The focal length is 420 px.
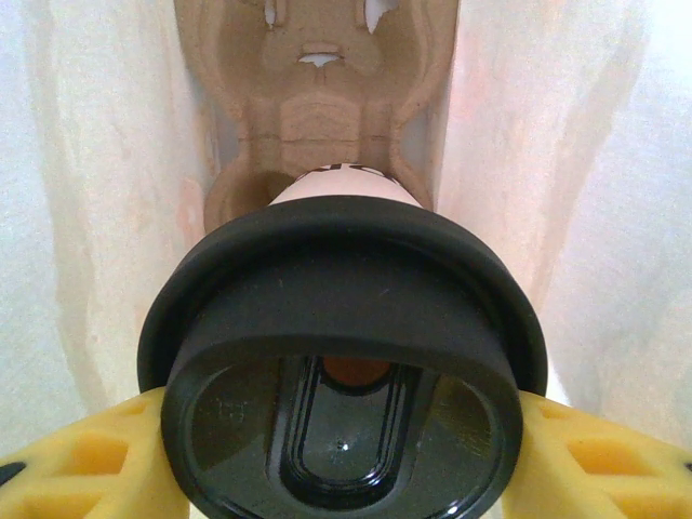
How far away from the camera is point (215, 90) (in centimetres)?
16.6

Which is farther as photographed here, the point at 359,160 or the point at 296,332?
the point at 359,160

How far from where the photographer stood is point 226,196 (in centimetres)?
18.3

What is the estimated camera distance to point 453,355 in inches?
2.51

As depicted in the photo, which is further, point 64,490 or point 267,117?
point 267,117

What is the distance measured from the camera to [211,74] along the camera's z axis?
16.3 cm

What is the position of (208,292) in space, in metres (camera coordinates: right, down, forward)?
(-0.026, 0.007, 0.078)

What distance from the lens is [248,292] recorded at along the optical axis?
0.070 m

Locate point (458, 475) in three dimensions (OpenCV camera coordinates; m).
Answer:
(0.016, 0.033, 0.063)

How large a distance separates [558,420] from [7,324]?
0.259 m

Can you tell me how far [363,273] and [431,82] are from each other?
124 mm

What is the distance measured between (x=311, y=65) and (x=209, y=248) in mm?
119

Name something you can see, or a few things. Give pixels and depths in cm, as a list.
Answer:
- pulp carrier [314,97]: 16.8 cm

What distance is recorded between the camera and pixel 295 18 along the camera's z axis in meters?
0.159

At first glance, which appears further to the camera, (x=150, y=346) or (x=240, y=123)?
(x=240, y=123)

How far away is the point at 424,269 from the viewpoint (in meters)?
0.076

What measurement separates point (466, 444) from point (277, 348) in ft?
0.116

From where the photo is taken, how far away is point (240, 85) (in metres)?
0.166
